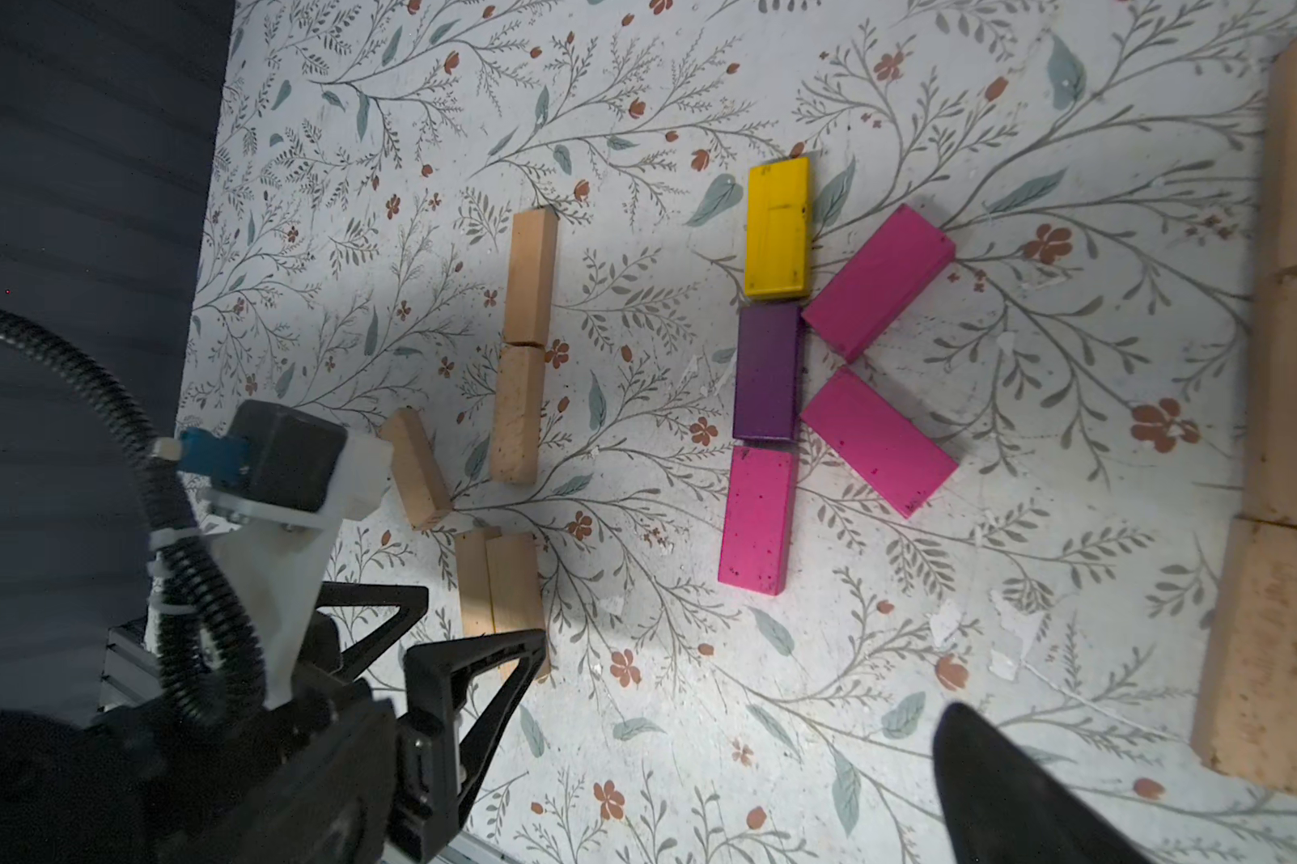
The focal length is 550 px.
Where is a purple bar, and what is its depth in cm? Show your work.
Position in the image: (769, 320)
Endpoints: (764, 440), (771, 303)
Size in the image = sqrt((771 - 764)^2 + (440 - 303)^2) = 137 px
True size: about 6.0 cm
Distance = focal length * true size / size in the image = 550 * 6.0 / 137 = 24.1 cm
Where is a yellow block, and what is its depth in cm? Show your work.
Position in the image: (781, 182)
Endpoints: (777, 163), (777, 298)
Size in the image = 298 - 163 = 135 px
True size: about 6.1 cm
Distance = focal length * true size / size in the image = 550 * 6.1 / 135 = 24.9 cm
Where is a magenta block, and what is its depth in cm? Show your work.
Position in the image: (904, 253)
Endpoints: (852, 258), (905, 307)
Size in the image = sqrt((905 - 852)^2 + (307 - 258)^2) = 72 px
True size: about 3.0 cm
Distance = focal length * true size / size in the image = 550 * 3.0 / 72 = 22.9 cm
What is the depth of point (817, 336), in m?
0.26
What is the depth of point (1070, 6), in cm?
22.3
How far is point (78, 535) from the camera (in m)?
0.52
